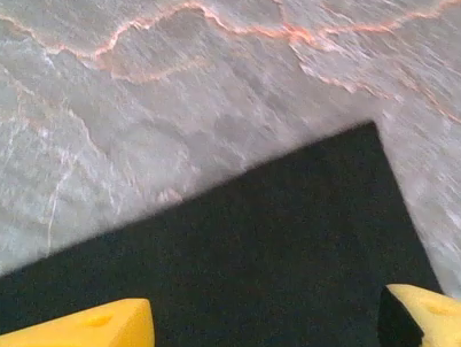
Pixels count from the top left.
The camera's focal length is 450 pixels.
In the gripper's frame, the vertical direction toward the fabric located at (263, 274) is down.
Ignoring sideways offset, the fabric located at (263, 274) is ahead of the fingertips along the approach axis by 0.043 meters.
